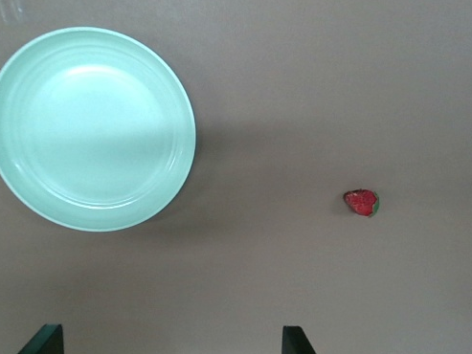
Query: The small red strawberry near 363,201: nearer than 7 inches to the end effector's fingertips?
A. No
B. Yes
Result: A. No
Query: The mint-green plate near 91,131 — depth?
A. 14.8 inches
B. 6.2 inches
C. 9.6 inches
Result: A. 14.8 inches
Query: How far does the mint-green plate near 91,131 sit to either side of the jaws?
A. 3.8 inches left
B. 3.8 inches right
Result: A. 3.8 inches left
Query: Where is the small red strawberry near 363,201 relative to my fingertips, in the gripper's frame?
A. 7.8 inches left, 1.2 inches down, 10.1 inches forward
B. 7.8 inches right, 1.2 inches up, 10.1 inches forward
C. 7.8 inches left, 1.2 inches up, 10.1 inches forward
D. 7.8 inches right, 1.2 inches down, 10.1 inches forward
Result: B. 7.8 inches right, 1.2 inches up, 10.1 inches forward
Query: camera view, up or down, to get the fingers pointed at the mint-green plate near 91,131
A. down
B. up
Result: B. up
